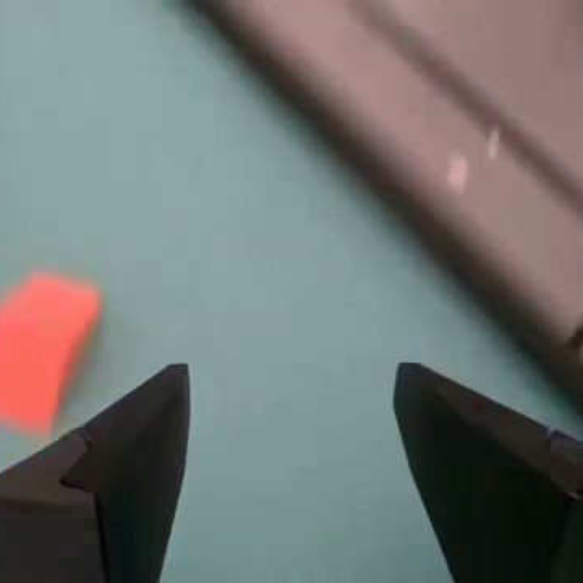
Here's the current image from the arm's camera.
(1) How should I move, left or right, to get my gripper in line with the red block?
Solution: left
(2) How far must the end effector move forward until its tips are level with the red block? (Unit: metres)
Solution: approx. 0.080 meters
